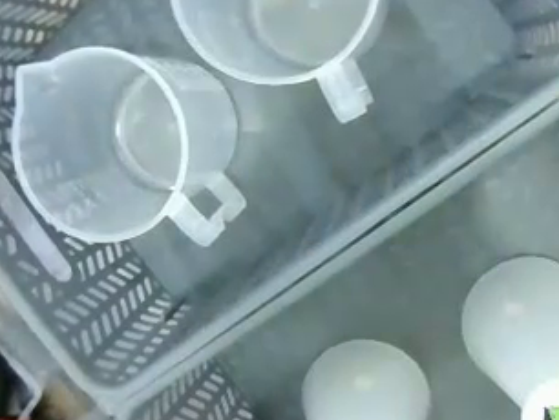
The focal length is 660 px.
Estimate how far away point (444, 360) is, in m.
0.424
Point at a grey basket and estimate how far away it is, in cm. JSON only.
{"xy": [494, 42], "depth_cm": 36.9}
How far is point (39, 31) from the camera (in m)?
0.391
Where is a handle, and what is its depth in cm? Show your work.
Position in the image: (342, 84)
Edge pixels: (333, 63), (359, 116)
Apparent span = √((359 − 333)² + (116 − 63)²) = 59 px
Real span ≈ 2.8 cm
Distance from the camera = focal length × real span ÷ apparent span = 660 × 2.8 ÷ 59 = 31.3 cm
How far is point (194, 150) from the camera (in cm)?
31.4
